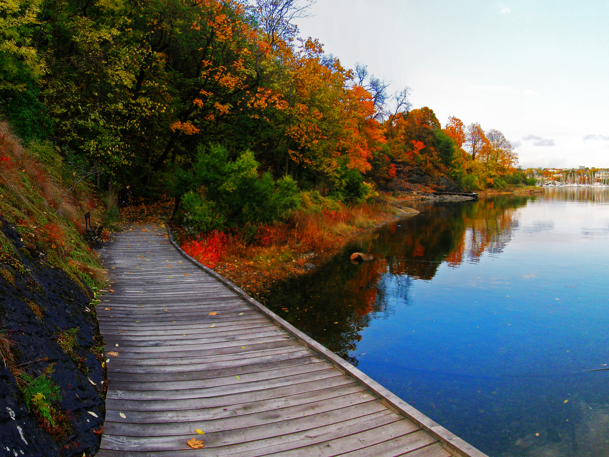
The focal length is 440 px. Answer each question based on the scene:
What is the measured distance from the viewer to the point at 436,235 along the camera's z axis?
2721 cm

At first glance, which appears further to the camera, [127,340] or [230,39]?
[230,39]

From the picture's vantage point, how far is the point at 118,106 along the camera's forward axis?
55.7ft

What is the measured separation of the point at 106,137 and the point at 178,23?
7.39 m

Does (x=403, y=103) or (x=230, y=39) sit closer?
(x=230, y=39)

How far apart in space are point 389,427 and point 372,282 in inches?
438

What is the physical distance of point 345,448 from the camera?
4.25m

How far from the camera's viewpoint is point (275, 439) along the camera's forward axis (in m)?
4.33

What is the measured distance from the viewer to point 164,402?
15.8ft

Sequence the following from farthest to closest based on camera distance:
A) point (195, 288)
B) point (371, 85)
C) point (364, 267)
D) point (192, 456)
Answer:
point (371, 85) > point (364, 267) > point (195, 288) > point (192, 456)

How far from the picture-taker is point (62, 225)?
9688 millimetres

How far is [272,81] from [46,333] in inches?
791

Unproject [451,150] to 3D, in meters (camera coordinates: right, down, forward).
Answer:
(22.86, -12.05, 68.18)

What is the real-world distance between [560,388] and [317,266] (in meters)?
10.3

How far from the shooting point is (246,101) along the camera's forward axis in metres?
23.8

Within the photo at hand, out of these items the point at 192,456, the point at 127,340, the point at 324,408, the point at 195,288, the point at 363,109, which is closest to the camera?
the point at 192,456

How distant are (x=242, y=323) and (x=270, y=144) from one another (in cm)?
2121

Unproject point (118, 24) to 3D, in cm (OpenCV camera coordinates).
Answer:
(-779, -853, 1804)

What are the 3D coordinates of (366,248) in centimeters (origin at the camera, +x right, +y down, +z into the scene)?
(313, 103, 2202)

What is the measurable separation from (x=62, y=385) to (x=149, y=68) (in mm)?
19847

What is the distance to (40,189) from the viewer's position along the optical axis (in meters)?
10.7

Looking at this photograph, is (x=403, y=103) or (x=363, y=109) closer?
(x=363, y=109)

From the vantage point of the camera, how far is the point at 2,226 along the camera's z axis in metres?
5.99
